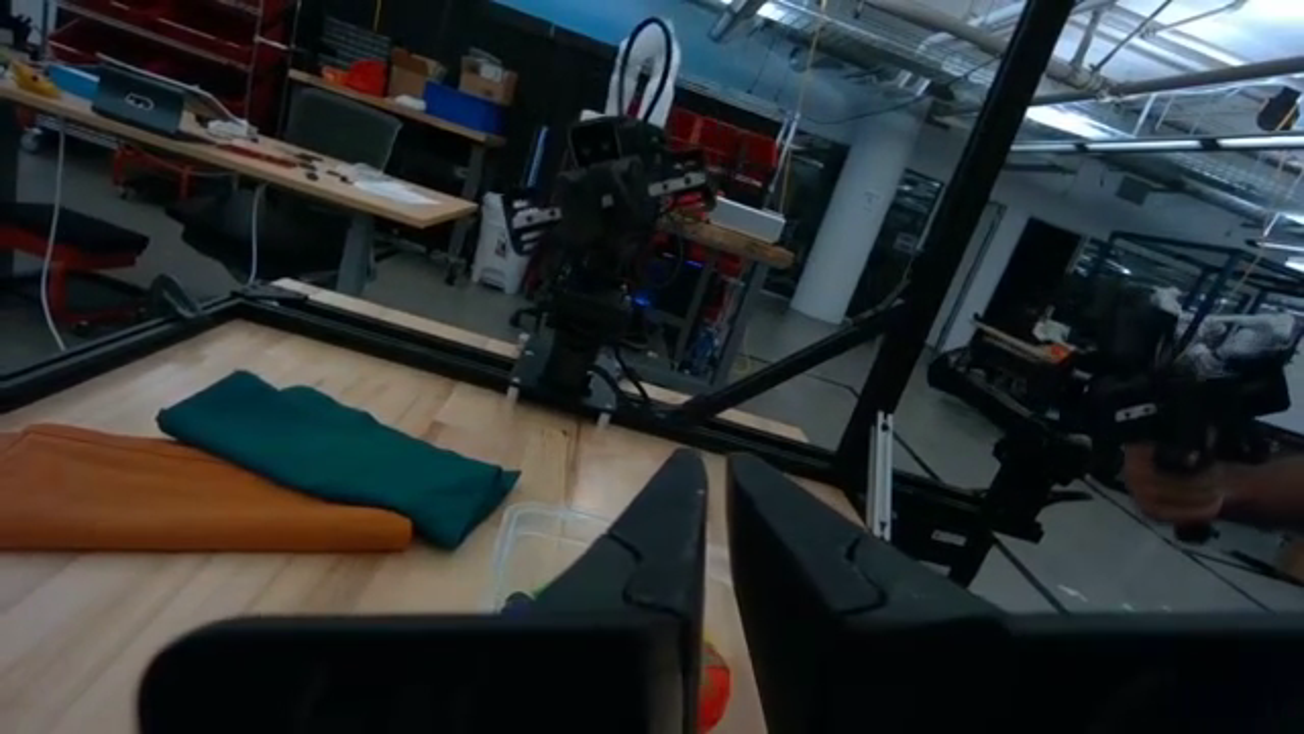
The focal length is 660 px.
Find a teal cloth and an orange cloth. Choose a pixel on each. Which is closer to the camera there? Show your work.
Teal cloth: pixel (314, 445), depth ≈ 50.5 cm
Orange cloth: pixel (102, 492), depth ≈ 39.1 cm
Depths: 39.1 < 50.5
Closer to the camera: orange cloth
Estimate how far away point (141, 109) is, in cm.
197.2
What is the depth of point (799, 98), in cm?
493.0
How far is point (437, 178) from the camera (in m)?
4.066
